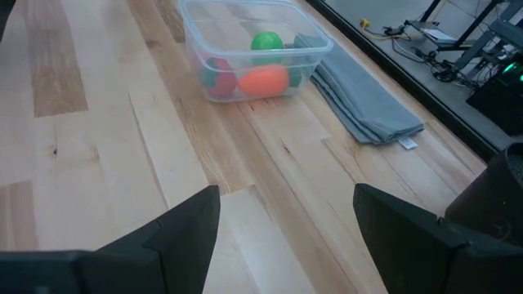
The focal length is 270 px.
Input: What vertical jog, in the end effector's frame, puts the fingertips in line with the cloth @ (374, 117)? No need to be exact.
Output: down: 0.04m
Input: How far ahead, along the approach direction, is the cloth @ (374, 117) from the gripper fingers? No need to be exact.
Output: about 0.28m
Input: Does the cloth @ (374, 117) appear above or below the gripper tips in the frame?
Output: above
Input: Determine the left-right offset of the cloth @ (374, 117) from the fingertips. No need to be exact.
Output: right: 0.15m
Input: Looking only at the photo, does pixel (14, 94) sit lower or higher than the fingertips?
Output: higher
